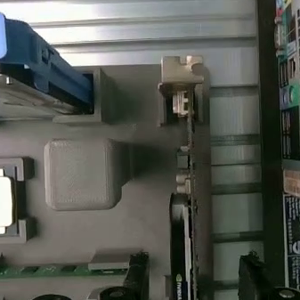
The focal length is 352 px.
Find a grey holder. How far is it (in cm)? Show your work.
Pixel: (87, 174)
Edge pixels: (87, 139), (87, 209)
Size in the image = 209 − 139 = 70 px
Actual size ≈ 2.8 cm
Distance = focal length × actual size / size in the image = 352 × 2.8 / 70 = 14.1 cm
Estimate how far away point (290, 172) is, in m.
0.250
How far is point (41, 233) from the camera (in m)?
0.279
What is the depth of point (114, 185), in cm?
14.2
